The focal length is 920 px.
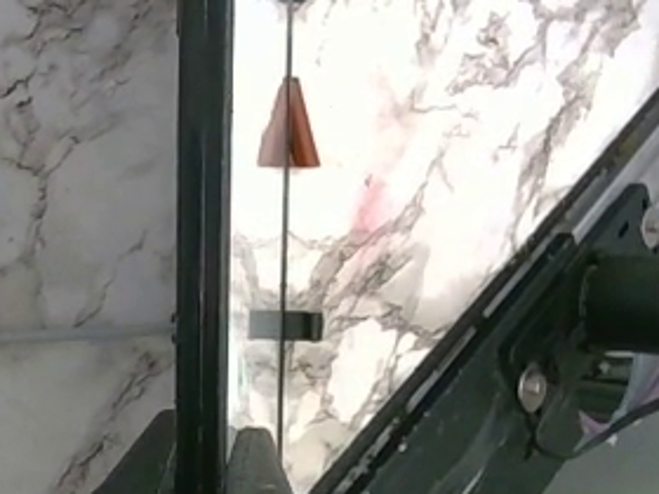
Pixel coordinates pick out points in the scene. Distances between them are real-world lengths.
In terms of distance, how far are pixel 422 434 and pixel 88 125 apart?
0.266m

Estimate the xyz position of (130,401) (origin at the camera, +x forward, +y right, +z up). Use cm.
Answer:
(36.5, -8.1, -6.3)

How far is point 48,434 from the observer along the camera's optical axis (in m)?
0.337

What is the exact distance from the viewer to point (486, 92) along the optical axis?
0.543 meters

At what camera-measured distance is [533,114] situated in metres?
0.580

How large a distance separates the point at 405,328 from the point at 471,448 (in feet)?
0.335

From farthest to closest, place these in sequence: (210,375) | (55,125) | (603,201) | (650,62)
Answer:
(650,62) > (603,201) > (55,125) > (210,375)

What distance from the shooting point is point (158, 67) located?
372 mm

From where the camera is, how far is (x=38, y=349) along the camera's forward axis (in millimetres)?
334

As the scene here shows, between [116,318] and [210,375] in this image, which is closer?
[210,375]

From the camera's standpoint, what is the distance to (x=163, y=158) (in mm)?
375

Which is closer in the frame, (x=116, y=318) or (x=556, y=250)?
(x=116, y=318)

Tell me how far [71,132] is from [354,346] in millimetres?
189

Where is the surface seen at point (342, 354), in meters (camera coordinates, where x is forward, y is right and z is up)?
(0.460, 0.006, -0.054)

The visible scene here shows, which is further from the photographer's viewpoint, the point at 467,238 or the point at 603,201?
the point at 603,201

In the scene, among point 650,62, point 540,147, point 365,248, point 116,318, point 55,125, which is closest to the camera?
point 55,125

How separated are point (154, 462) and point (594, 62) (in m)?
0.570

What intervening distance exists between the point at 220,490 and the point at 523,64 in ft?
1.634

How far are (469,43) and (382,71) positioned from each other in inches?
3.06

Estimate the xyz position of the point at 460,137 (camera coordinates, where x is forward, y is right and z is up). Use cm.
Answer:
(52.5, 7.1, 5.9)

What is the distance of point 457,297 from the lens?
530 mm

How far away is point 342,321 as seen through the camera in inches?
18.08

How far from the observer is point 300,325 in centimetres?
42.5
